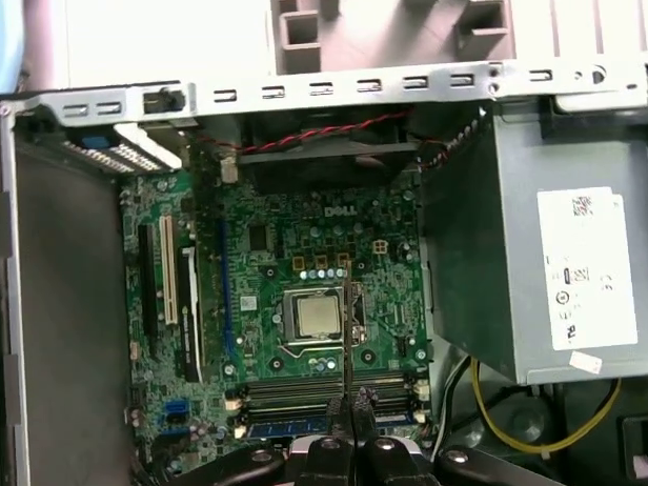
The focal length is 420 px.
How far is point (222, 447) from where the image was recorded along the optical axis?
0.329m

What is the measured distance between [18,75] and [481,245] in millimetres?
369

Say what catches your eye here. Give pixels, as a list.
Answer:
- ram (348,320)

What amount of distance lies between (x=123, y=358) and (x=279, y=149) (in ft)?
0.762

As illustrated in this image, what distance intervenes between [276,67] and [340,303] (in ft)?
0.695

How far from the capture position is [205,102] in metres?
0.191

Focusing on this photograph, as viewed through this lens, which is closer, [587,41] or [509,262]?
[509,262]

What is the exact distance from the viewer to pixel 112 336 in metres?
0.315

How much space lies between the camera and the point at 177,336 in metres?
0.339

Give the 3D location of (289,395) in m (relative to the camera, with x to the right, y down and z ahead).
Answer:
(-0.028, 0.123, 0.335)

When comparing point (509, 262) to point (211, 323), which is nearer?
point (509, 262)

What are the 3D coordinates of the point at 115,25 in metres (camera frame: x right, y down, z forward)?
(-0.184, -0.191, 0.367)

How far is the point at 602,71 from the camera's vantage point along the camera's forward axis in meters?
0.196

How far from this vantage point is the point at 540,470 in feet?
1.078

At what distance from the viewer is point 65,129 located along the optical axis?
21.3 cm

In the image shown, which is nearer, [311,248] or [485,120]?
[485,120]

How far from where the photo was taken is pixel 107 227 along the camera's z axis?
32.5 cm

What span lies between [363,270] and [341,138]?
160mm
